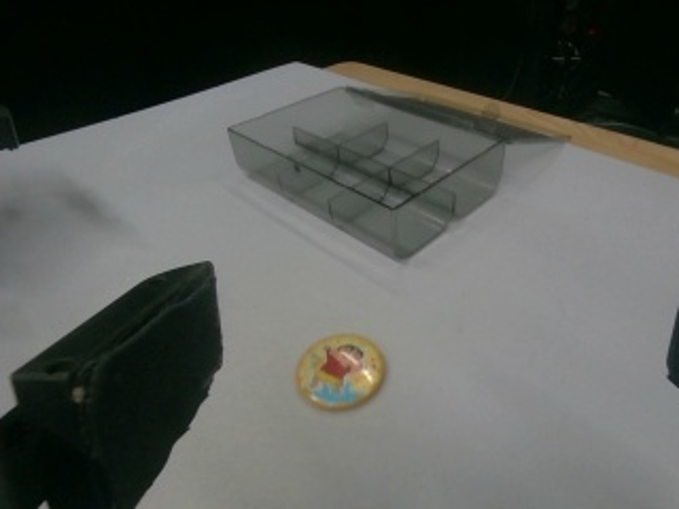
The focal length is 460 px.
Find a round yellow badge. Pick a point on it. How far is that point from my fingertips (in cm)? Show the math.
Where the fingertips would meet: pixel (432, 281), depth: about 11.2 cm
Round yellow badge: pixel (342, 363), depth: about 23.2 cm
Ahead = object depth - fingertip depth = 23.2 - 11.2 = 12.0 cm
Right of the fingertips: about -3.6 cm
Down from the fingertips: about 4.9 cm
Straight-line distance = sqrt(ahead^2 + right^2 + down^2) = sqrt(12.0^2 + (-3.6)^2 + 4.9^2) = 13.5 cm
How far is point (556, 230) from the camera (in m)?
0.323
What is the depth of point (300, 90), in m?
0.560
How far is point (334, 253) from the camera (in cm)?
31.1
